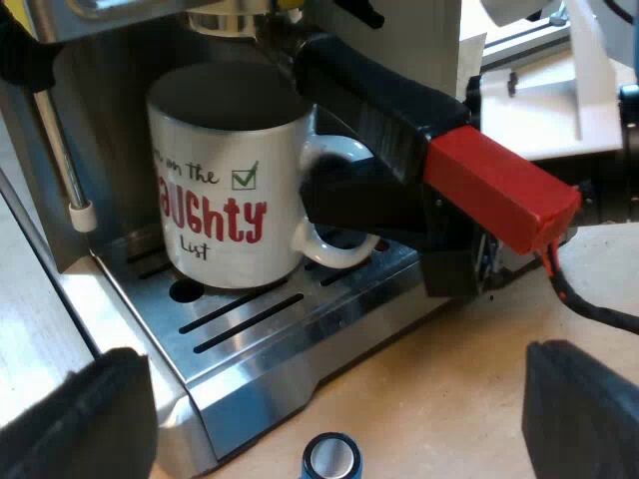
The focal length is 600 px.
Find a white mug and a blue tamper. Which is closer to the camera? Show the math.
White mug: at (226, 191), depth ≈ 28.0 cm
Blue tamper: at (327, 457), depth ≈ 24.9 cm
Comparison: 24.9 < 28.0
Closer to the camera: blue tamper
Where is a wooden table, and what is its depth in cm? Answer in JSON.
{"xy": [449, 379], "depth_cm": 36.0}
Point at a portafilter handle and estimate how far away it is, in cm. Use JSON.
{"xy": [379, 100], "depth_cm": 20.7}
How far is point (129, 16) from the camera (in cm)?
17.8
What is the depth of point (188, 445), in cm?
28.6
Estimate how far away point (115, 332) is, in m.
0.312
